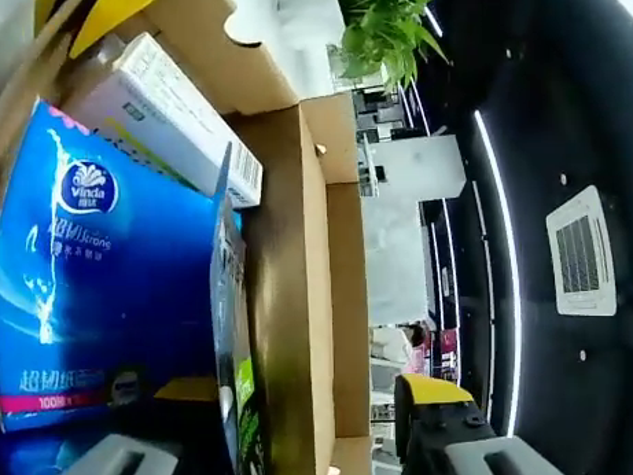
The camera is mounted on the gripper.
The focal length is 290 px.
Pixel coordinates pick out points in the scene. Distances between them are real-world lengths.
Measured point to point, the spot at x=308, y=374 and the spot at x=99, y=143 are 0.148m apart.
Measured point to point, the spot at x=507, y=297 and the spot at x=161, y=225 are 4.510m apart.
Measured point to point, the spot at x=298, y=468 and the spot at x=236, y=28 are 0.459m apart.
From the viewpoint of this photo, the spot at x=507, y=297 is 3.494m away.
